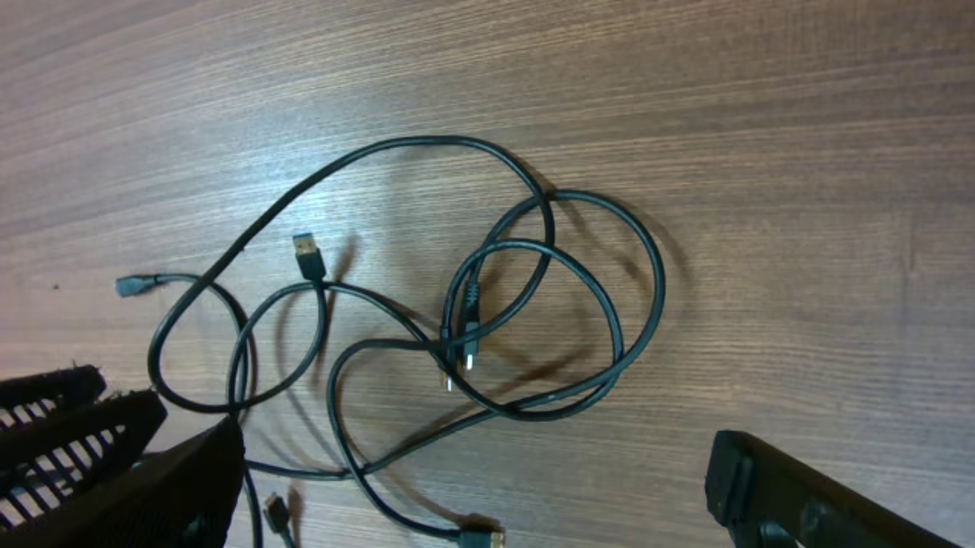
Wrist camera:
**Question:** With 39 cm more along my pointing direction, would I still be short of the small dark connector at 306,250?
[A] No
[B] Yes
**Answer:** A

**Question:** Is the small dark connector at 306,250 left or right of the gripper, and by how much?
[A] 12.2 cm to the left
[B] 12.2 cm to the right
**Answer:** A

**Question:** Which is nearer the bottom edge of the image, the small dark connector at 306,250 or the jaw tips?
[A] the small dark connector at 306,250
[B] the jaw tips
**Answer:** B

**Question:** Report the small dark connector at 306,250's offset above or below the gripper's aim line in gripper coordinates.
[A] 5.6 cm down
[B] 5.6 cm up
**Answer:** A

